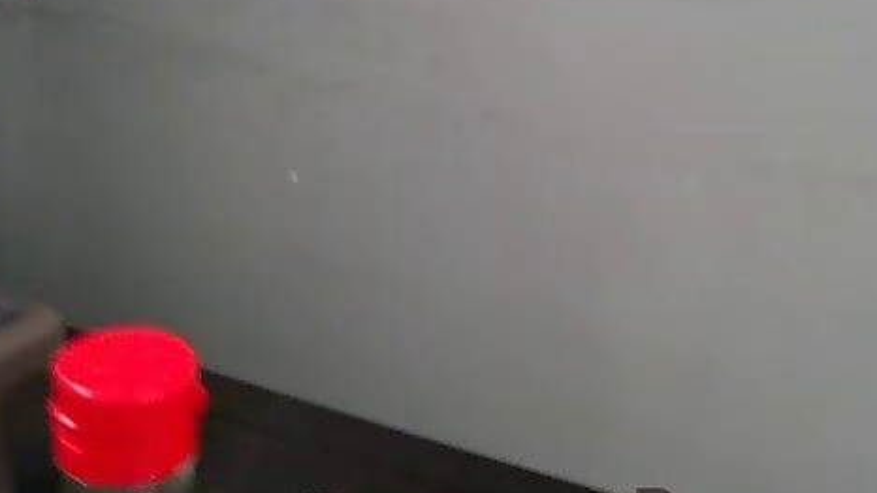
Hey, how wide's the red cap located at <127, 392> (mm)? Measured across, the red cap located at <127, 392> comes to 31 mm.
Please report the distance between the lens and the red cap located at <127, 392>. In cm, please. Looking through the camera, the red cap located at <127, 392> is about 14.8 cm away.
